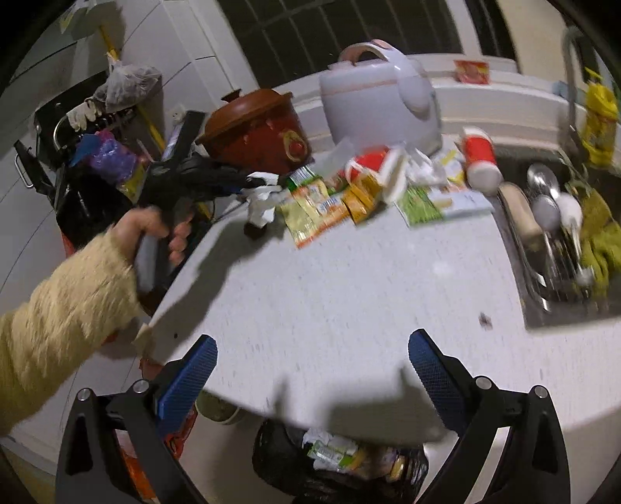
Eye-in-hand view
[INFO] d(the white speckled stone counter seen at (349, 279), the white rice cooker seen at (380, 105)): 25cm
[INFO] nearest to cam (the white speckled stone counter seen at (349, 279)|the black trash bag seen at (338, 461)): The white speckled stone counter
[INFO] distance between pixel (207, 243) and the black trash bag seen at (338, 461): 78cm
